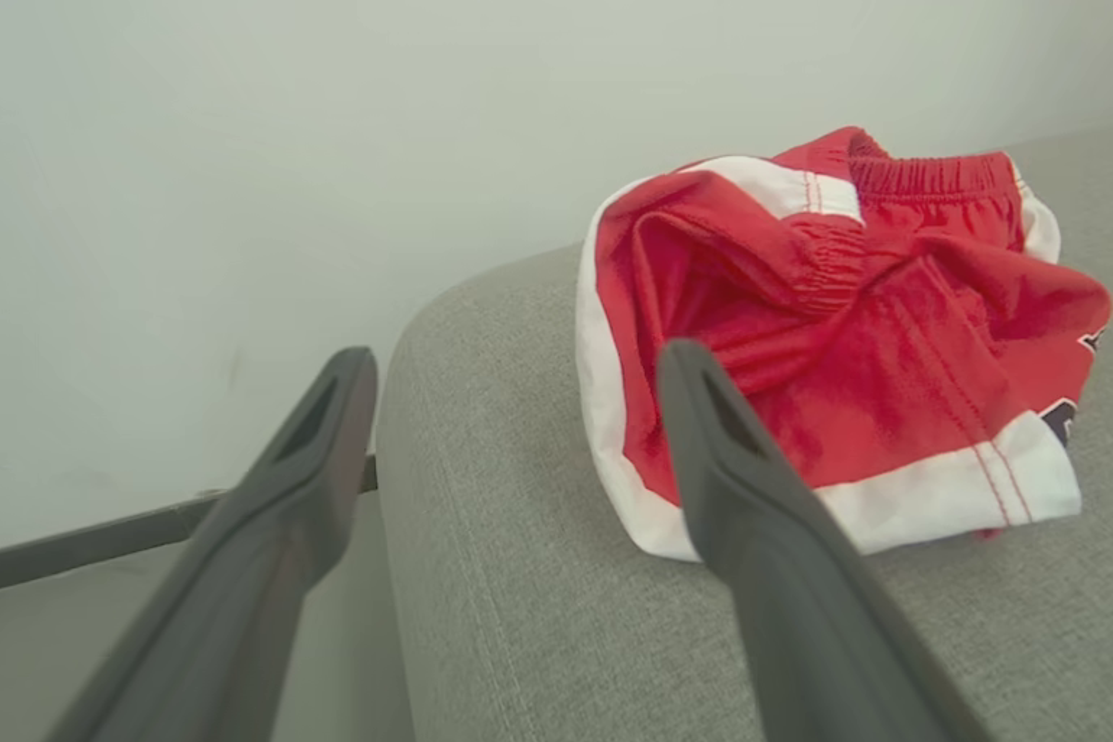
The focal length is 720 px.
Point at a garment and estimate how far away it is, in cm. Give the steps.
Position in the image: (849, 266)
Edges: (581, 388), (1107, 296)
Size in pixels = √((1107 - 581)² + (388 - 296)²) = 534 px
True size ≈ 17.5 cm
Distance = focal length × true size / size in pixels = 720 × 17.5 / 534 = 23.6 cm
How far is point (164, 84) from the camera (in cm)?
58.9
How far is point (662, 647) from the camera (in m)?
0.22
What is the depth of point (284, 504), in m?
0.08
